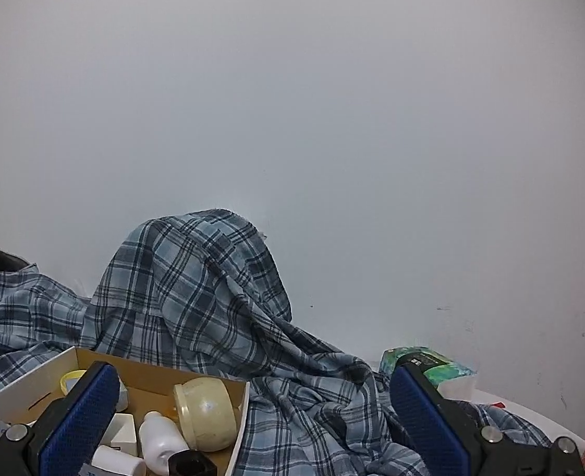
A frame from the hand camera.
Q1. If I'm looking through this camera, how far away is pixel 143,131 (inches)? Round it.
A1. Pixel 143,131 lies at roughly 20 inches from the camera.

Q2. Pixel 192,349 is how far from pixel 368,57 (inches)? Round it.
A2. A straight line from pixel 368,57 to pixel 192,349 would be 23 inches long.

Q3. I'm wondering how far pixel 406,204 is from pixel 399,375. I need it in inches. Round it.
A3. Pixel 399,375 and pixel 406,204 are 19 inches apart.

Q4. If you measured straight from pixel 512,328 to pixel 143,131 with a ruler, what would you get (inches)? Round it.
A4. As the crow flies, pixel 512,328 to pixel 143,131 is 33 inches.

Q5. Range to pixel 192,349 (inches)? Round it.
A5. Looking through the camera, pixel 192,349 is about 15 inches away.

